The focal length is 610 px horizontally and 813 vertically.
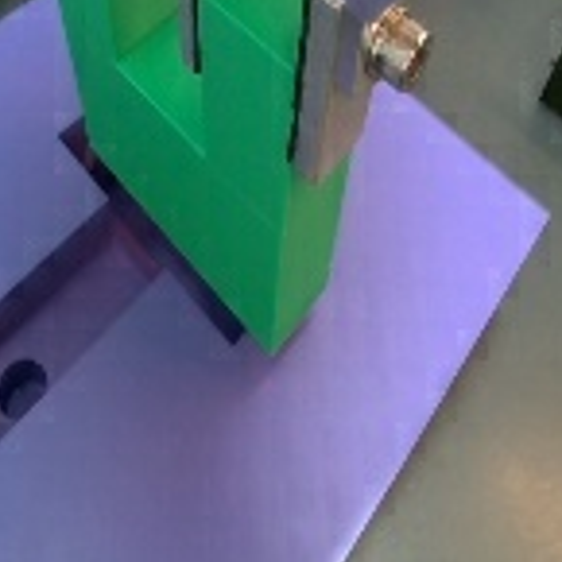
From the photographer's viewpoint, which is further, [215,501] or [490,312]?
[490,312]

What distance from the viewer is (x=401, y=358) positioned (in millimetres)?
228

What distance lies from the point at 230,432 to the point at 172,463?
0.068 ft

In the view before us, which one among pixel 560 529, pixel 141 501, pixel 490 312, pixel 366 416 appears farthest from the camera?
pixel 560 529

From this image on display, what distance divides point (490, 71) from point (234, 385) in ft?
0.846

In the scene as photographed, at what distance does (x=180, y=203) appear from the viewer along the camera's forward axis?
20.0cm

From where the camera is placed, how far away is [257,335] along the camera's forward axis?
208 millimetres

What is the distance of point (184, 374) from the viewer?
0.699ft

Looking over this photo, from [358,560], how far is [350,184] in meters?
0.114

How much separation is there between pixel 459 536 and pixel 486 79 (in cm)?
21.6

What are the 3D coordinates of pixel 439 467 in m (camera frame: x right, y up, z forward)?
(0.067, -0.059, 0.271)

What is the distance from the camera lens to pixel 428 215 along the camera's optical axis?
0.257 m

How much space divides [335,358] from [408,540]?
0.240 feet

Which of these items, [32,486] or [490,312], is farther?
[490,312]

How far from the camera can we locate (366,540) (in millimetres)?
254

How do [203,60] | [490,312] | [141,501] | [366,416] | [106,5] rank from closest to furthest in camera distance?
[203,60] < [106,5] < [141,501] < [366,416] < [490,312]

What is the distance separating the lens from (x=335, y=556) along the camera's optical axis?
7.72 inches

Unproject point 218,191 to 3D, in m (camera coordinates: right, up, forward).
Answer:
(-0.018, 0.020, 0.176)

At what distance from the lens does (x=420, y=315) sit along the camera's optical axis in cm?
23.7

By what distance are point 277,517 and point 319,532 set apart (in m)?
0.014

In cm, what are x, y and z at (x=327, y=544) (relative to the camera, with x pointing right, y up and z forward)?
(1.4, -6.1, 19.7)

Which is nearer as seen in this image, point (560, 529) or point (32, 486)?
point (32, 486)

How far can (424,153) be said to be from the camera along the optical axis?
0.272 meters
